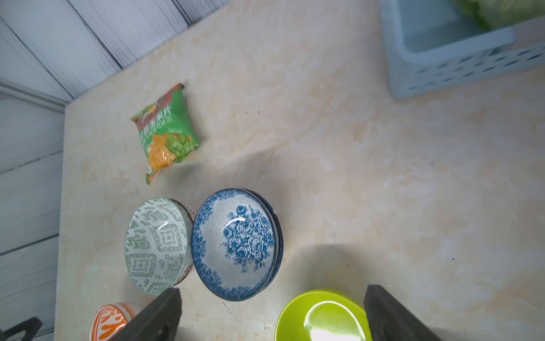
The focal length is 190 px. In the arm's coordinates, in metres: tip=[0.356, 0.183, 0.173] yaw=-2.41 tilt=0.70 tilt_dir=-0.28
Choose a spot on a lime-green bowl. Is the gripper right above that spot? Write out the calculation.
Lime-green bowl: pixel (320, 315)
Going straight down, the gripper lands at: (322, 236)
Offset right in the picture ~ -0.003 m
Offset up in the picture ~ -0.084 m
Picture right, in the arm's axes = (cos(yaw), sin(yaw)) = (cos(-2.41), sin(-2.41)) = (-0.744, -0.668)
Picture up, in the arm's axes = (-sin(yaw), cos(yaw)) = (0.668, -0.744)
Move = offset right * picture right + offset up * picture up = -0.003 * (-0.744, -0.668) + (-0.084) * (0.668, -0.744) = (-0.054, 0.065) m
Target = tip + move = (0.356, 0.183) + (-0.054, 0.065) = (0.302, 0.248) m
Distance to move = sqrt((-0.054)**2 + 0.065**2) = 0.085 m
Lined up (within 0.02 m)? 0.085 >= 0.02, so no
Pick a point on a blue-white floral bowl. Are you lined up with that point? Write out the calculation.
Blue-white floral bowl: pixel (235, 246)
Going straight down, the gripper lands at: (322, 236)
Offset right in the picture ~ -0.108 m
Offset up in the picture ~ -0.017 m
Picture right, in the arm's axes = (cos(yaw), sin(yaw)) = (cos(-2.41), sin(-2.41)) = (-0.744, -0.668)
Picture up, in the arm's axes = (-sin(yaw), cos(yaw)) = (0.668, -0.744)
Move = offset right * picture right + offset up * picture up = -0.108 * (-0.744, -0.668) + (-0.017) * (0.668, -0.744) = (0.069, 0.085) m
Target = tip + move = (0.356, 0.183) + (0.069, 0.085) = (0.425, 0.268) m
Distance to move = sqrt(0.069**2 + 0.085**2) = 0.109 m
Lined up (within 0.02 m)? 0.109 >= 0.02, so no
